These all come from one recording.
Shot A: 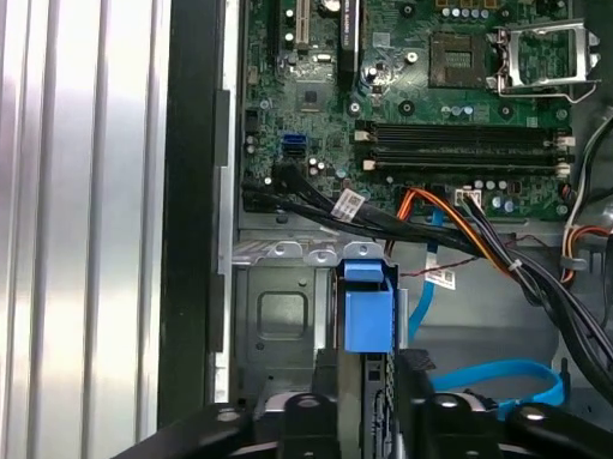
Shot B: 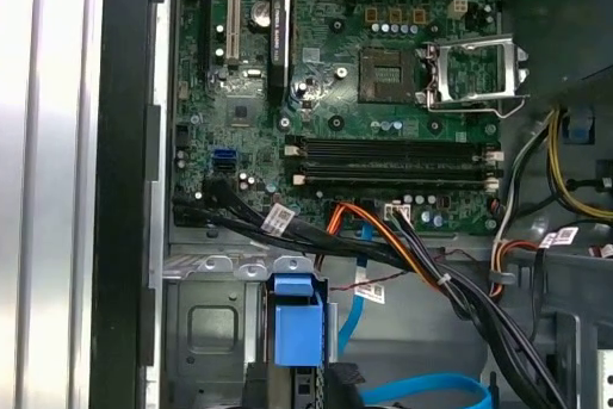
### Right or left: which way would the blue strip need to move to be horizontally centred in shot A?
left

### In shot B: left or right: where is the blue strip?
right

